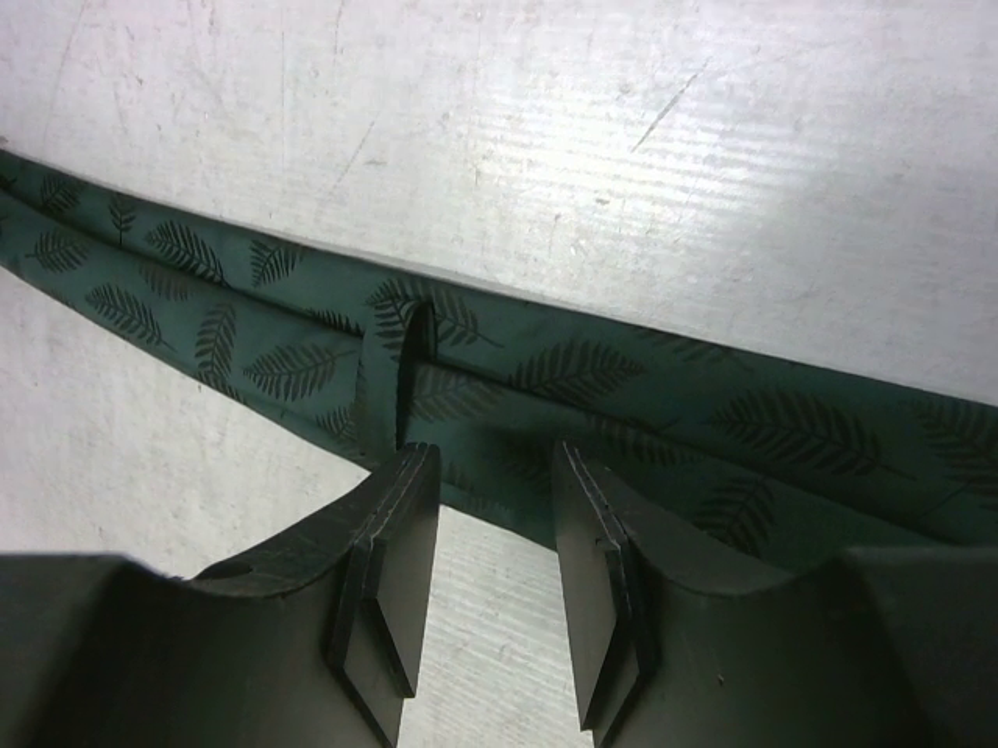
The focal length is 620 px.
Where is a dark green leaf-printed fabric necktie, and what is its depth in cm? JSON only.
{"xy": [796, 460], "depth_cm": 12.9}
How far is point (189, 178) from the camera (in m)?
0.208
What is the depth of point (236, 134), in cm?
19.5
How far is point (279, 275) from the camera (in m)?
0.190
